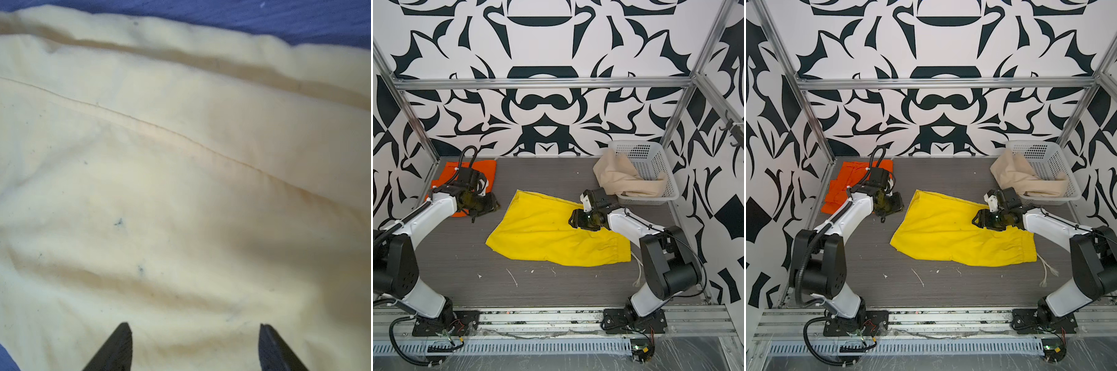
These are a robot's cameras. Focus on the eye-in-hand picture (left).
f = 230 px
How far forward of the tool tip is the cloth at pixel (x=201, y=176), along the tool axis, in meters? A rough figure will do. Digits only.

0.06

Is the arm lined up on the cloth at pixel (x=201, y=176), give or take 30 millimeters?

No.

